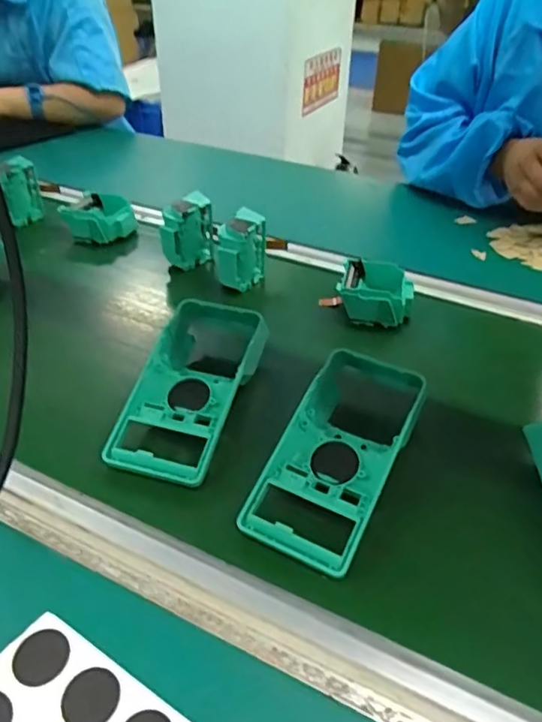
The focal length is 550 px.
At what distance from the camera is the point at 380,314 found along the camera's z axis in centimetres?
57.7

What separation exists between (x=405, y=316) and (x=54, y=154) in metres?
0.774

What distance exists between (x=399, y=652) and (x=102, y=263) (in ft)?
1.790

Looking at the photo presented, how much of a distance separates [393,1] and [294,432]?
2.381m

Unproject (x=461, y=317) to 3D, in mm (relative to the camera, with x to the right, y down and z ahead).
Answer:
(211, -49, 614)

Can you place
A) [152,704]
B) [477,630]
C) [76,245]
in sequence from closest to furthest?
[152,704]
[477,630]
[76,245]

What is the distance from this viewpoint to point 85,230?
2.350ft

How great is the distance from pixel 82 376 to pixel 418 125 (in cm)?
64.7

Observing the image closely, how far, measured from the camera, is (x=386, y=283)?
615 millimetres

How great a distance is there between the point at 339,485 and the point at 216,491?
3.64 inches

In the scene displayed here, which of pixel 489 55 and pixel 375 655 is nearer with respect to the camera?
pixel 375 655

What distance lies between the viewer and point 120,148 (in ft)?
3.475

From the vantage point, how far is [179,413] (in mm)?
451

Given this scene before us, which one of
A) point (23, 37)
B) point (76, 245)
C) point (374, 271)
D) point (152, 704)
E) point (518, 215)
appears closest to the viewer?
point (152, 704)

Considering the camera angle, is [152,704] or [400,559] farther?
[400,559]

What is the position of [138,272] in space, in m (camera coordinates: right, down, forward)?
(-0.158, -0.105, 0.662)

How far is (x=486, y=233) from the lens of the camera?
75.9cm

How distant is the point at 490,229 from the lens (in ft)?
2.561

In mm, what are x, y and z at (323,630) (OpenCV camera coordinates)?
(31, 161, 331)

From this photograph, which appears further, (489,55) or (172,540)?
(489,55)

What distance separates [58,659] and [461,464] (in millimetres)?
306

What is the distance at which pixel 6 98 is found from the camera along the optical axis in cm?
104.6

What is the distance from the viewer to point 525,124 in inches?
29.32
